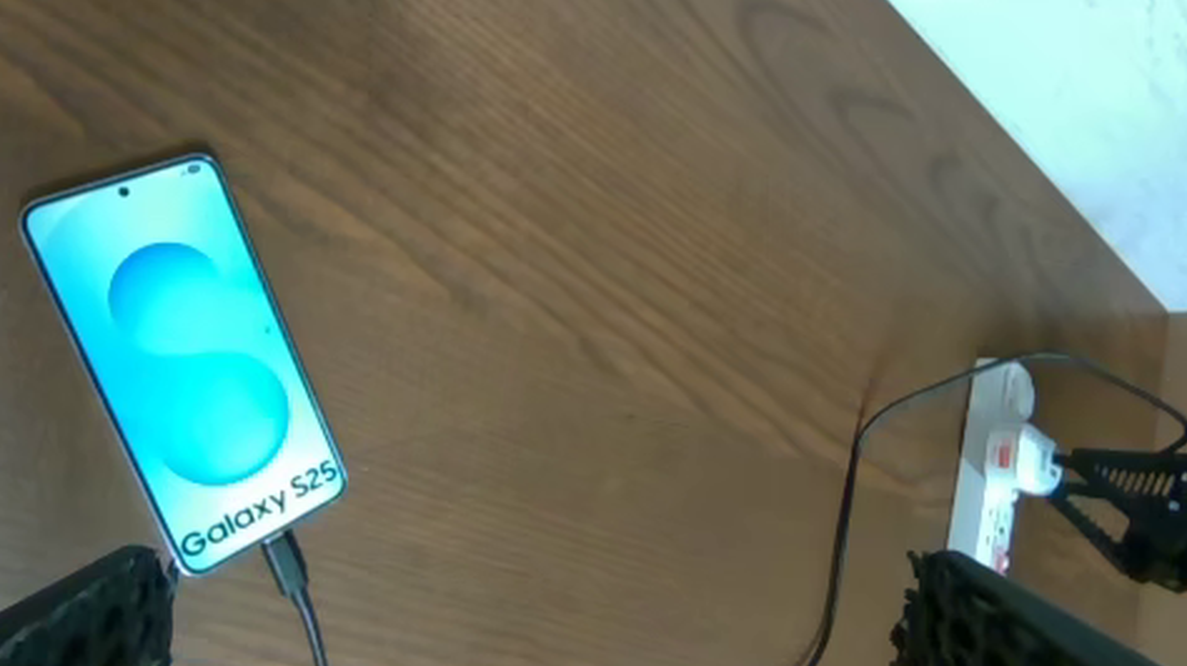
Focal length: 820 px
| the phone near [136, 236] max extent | 5.7 in |
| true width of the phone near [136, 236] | 2.7 in |
